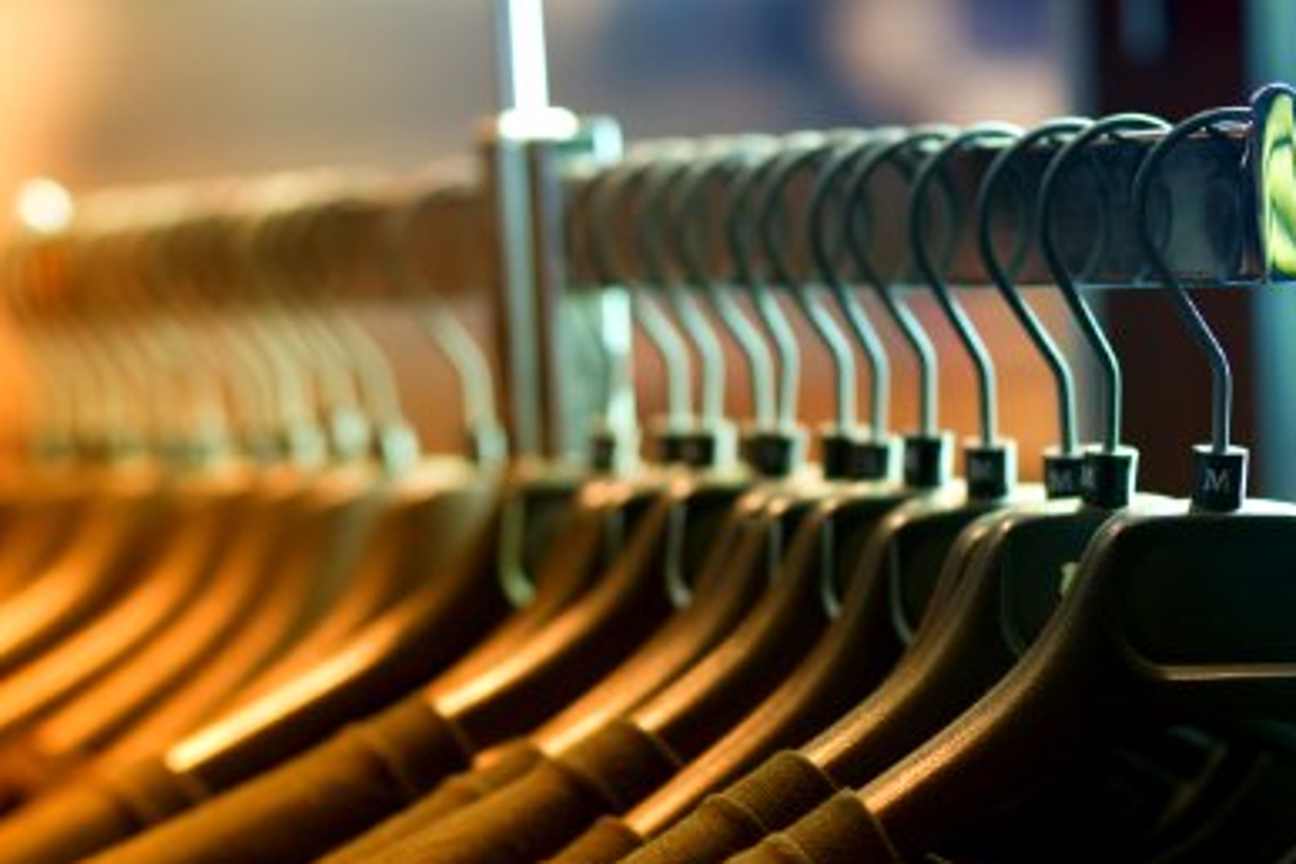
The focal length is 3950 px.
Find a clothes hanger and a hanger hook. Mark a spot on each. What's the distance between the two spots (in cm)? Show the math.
Clothes hanger: at (875, 557), depth ≈ 101.2 cm
Hanger hook: at (1220, 450), depth ≈ 92.4 cm
Offset across the image ≈ 8.0 cm
Depth offset = 101.2 − 92.4 = 8.8 cm
Straight-line distance = √(offset across the image² + depth offset²) = √(8.0² + 8.8²) = 11.9 cm
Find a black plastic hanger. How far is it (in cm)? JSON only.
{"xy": [875, 557], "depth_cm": 101.2}
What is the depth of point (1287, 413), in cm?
132.6
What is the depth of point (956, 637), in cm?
95.7
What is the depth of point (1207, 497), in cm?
92.8
